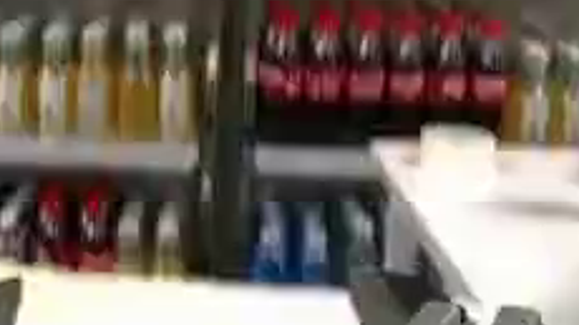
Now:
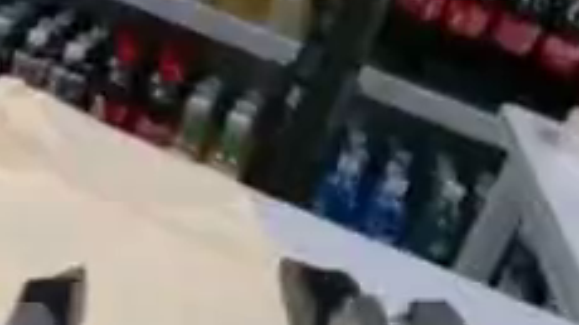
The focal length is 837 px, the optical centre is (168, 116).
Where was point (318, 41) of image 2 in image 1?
[208, 142]
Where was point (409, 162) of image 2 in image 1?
[320, 217]
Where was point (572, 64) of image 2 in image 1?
[417, 90]
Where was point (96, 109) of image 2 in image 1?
[41, 261]
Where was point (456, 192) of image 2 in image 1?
[367, 229]
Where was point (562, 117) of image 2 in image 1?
[419, 136]
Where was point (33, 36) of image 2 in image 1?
out of view
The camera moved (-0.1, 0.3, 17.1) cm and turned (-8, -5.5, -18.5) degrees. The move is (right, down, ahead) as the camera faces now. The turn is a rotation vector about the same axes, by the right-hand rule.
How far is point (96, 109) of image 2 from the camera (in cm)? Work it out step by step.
Same point in image 1: (41, 261)
Lens distortion: small
With the camera's turn undone = (41, 261) rotated by (8, 5.5, 18.5) degrees = (102, 110)
Disparity in x = 102 − 96 = 6 px, too small to triangulate
Depth ≈ 135.5 cm
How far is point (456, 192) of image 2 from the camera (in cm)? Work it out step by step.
Same point in image 1: (367, 229)
Lens distortion: small
With the camera's turn undone = (367, 229) rotated by (8, 5.5, 18.5) degrees = (421, 186)
Disparity in x = 421 − 456 = -35 px
Pixels from centre = 421 − 168 = 253 px
Depth = (focal length × move right − pixels from centre × move ahead) ÷ disparity = (837 × (-0.1) − 253 × 17.1) ÷ (-35) = (-83.7 − 4326.3) ÷ (-35) = -4410 ÷ (-35) = 126.0 cm
